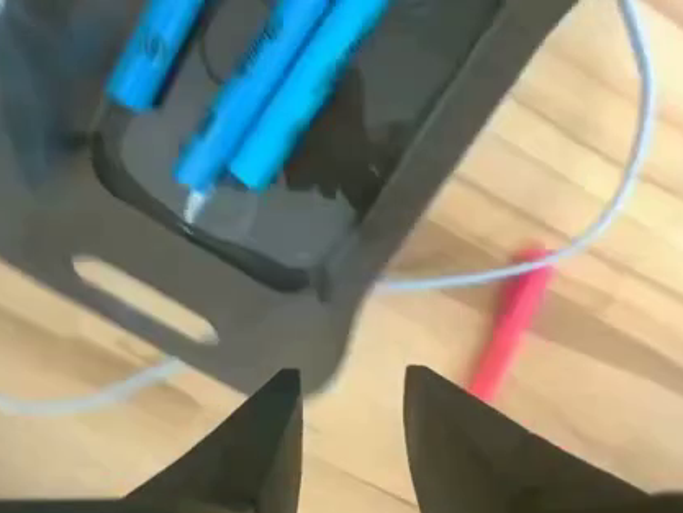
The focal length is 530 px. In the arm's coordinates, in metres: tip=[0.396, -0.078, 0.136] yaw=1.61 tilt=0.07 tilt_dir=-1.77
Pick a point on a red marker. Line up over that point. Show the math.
Red marker: pixel (505, 328)
Where the gripper would land: (348, 237)
Gap right in the picture ≈ 0.076 m
Gap up in the picture ≈ -0.044 m
Picture right, in the arm's axes = (cos(yaw), sin(yaw)) = (cos(1.61), sin(1.61)) = (-0.039, 0.999)
Picture up, in the arm's axes = (-sin(yaw), cos(yaw)) = (-0.999, -0.039)
Move = gap right × picture right + gap up × picture up = 0.076 × (-0.039, 0.999) + (-0.044) × (-0.999, -0.039) = (0.041, 0.078) m
Target = tip + move = (0.396, -0.078) + (0.041, 0.078) = (0.437, 0.000) m
Length of the move = √(0.041² + 0.078²) = 0.088 m
Lined up before moving (within 0.02 m)? 0.088 ≥ 0.02, so no
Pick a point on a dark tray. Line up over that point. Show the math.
Dark tray: pixel (264, 202)
Where the gripper would land: (348, 237)
Gap right in the picture ≈ -0.038 m
Gap up in the picture ≈ 0.015 m
Picture right, in the arm's axes = (cos(yaw), sin(yaw)) = (cos(1.61), sin(1.61)) = (-0.039, 0.999)
Picture up, in the arm's axes = (-sin(yaw), cos(yaw)) = (-0.999, -0.039)
Move = gap right × picture right + gap up × picture up = -0.038 × (-0.039, 0.999) + 0.015 × (-0.999, -0.039) = (-0.014, -0.039) m
Target = tip + move = (0.396, -0.078) + (-0.014, -0.039) = (0.382, -0.117) m
Length of the move = √((-0.014)² + (-0.039)²) = 0.041 m
Lined up before moving (within 0.02 m)? 0.041 ≥ 0.02, so no
